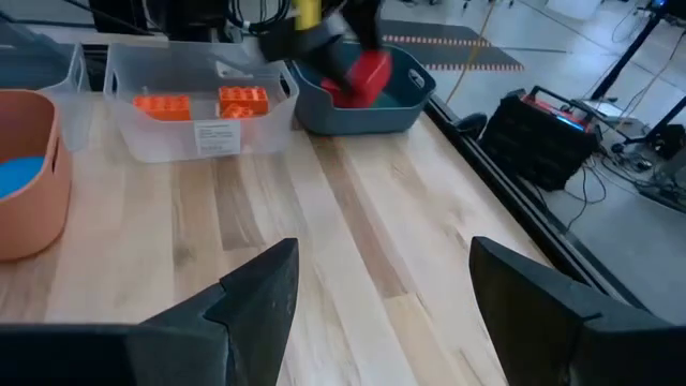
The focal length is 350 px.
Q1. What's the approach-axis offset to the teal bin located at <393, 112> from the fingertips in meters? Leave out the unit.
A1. 0.407

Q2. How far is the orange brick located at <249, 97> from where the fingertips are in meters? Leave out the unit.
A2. 0.415

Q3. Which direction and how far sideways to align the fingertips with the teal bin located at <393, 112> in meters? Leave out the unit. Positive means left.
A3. -0.052

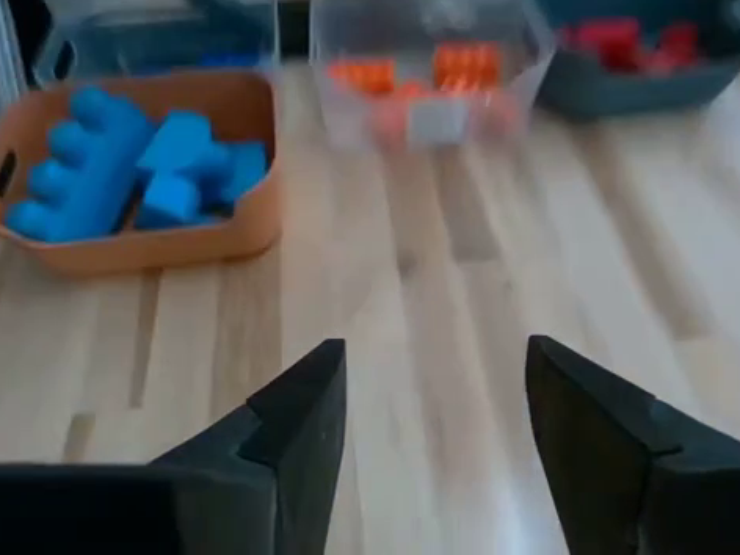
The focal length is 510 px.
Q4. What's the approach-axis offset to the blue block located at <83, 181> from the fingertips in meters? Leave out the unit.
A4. 0.265

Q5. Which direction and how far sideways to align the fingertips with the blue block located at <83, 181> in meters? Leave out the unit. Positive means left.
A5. 0.223

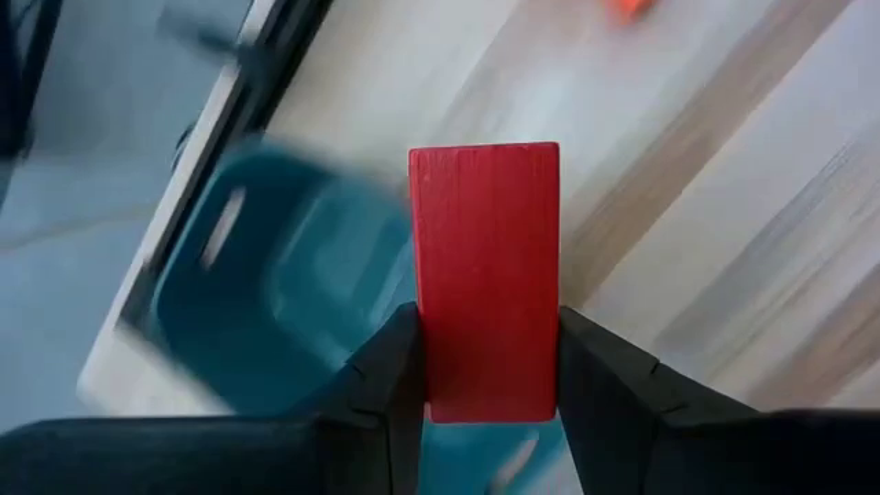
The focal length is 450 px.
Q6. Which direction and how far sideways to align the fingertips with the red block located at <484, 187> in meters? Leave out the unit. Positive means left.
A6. 0.002

